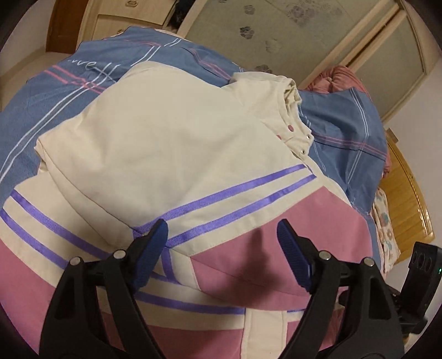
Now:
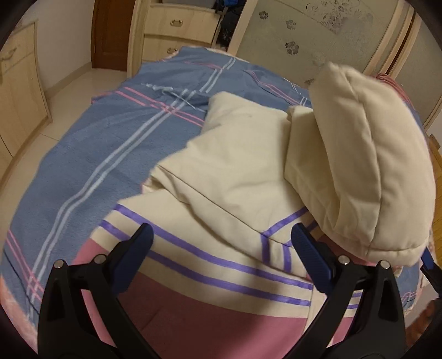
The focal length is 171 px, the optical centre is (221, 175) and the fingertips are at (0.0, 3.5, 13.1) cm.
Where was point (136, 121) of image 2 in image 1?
[53, 100]
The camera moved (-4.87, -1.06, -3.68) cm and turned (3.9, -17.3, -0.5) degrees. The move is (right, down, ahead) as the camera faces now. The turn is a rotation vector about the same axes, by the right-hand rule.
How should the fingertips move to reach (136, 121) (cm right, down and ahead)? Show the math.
Same point in image 1: (53, 100)
Lens distortion: too large to triangulate
Depth ≈ 23.0 cm
Right of the camera ≈ -13.0 cm
Down from the camera ≈ -8.3 cm
From the fingertips = (right, down, depth) - fingertips = (-13.0, -8.3, 23.0) - (0.0, 3.5, 13.1) = (-13.0, -11.8, 9.9) cm
Would closing now pinch that exact spot? no
